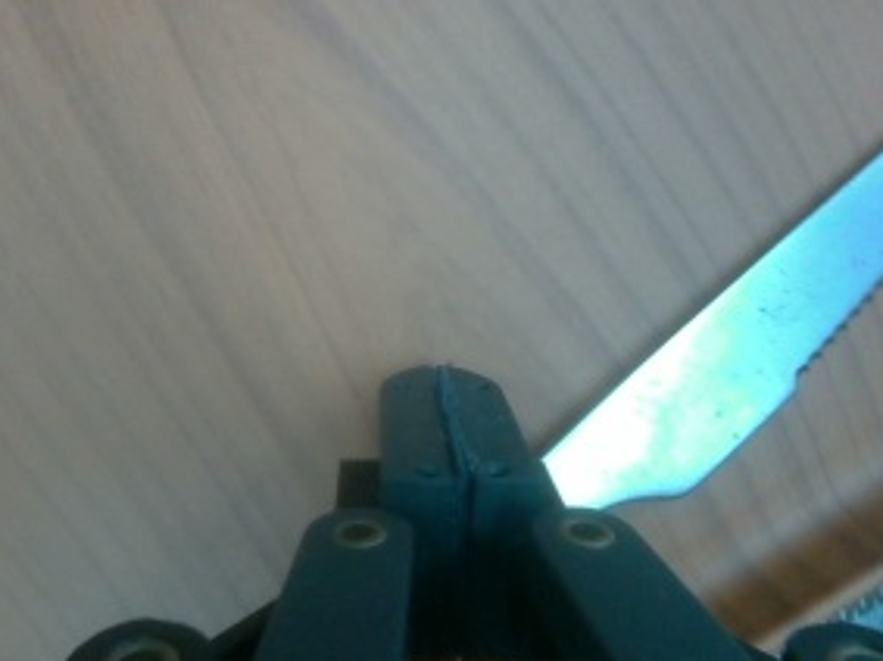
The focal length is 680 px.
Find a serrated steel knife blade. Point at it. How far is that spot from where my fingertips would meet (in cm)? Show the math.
Where the fingertips would meet: pixel (426, 413), depth: about 11.2 cm
Serrated steel knife blade: pixel (712, 381), depth: about 10.9 cm
Ahead = object depth - fingertip depth = 10.9 - 11.2 = -0.3 cm
Right of the fingertips: about 4.6 cm
Down from the fingertips: about -0.5 cm
Straight-line distance = sqrt(ahead^2 + right^2 + down^2) = sqrt((-0.3)^2 + 4.6^2 + (-0.5)^2) = 4.6 cm
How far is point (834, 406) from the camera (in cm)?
11.0
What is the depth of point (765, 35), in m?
0.107
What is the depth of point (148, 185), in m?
0.108
